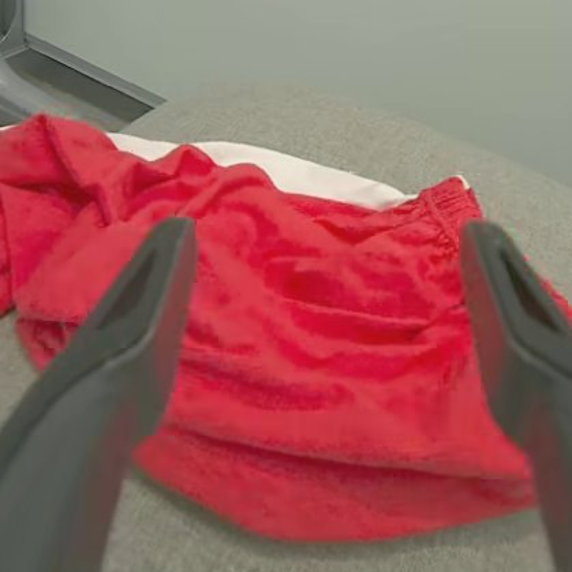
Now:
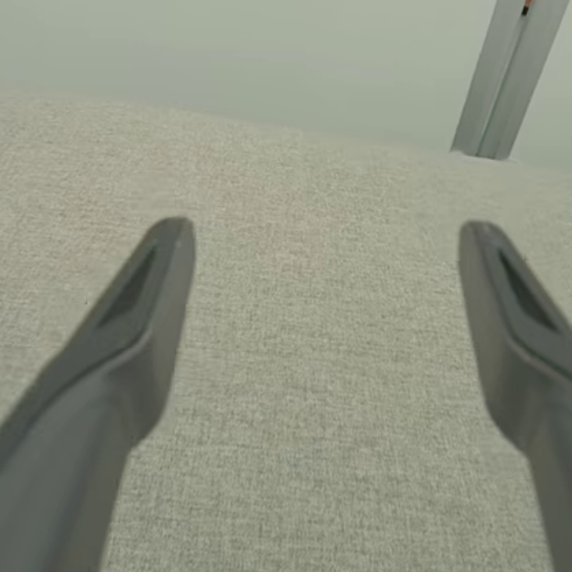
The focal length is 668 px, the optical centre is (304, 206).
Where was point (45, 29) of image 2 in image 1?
[388, 13]
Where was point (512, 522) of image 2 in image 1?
out of view
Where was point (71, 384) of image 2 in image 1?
on the gripper
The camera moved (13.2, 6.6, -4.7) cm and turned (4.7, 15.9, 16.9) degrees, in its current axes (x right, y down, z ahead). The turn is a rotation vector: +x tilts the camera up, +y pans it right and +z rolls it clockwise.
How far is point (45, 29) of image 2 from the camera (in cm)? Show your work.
In image 1: (388, 13)
Lens distortion: small
With the camera's turn undone = (388, 13) rotated by (-4.7, -15.9, -16.9) degrees = (152, 80)
Parallax in x = 152 - 45 = 107 px
Pixels from centre = 152 - 304 = -152 px
Depth = (focal length * move right - pixels from centre * move ahead) / parallax = (668 * 13.2 - (-152) * (-4.7)) / 107 = (8817.6 - 714.4) / 107 = 8103.2 / 107 = 75.7 cm
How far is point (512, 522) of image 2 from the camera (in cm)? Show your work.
In image 1: out of view, so can't triangulate
Depth by eye ~ 22.5 cm
